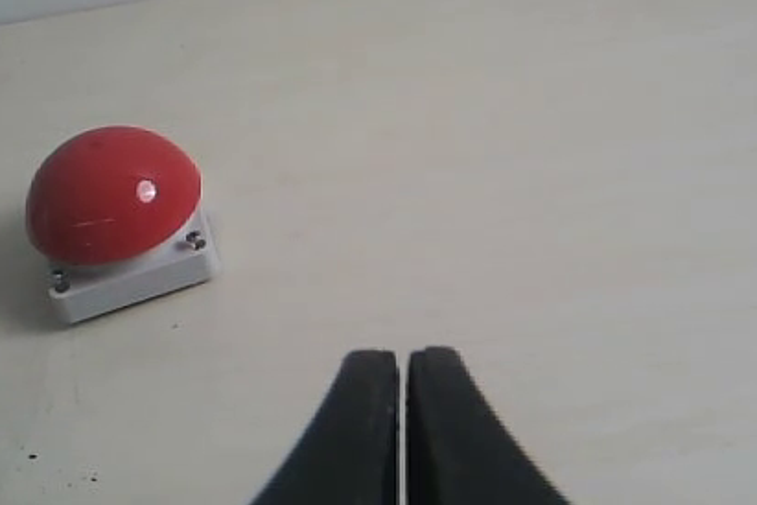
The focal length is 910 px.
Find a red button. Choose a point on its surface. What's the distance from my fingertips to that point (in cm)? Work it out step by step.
Where the fingertips would meet: pixel (405, 418), depth ≈ 12.0 cm
Red button: pixel (115, 188), depth ≈ 44.5 cm
Forward = object depth - fingertip depth = 44.5 - 12.0 = 32.5 cm
Right of the fingertips ≈ -13.8 cm
Down from the fingertips ≈ -2.1 cm
Total distance = √(forward² + right² + down²) = √(32.5² + (-13.8)² + (-2.1)²) = 35.4 cm
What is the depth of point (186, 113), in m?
0.593
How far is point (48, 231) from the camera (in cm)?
44.8
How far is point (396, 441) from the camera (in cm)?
10.2
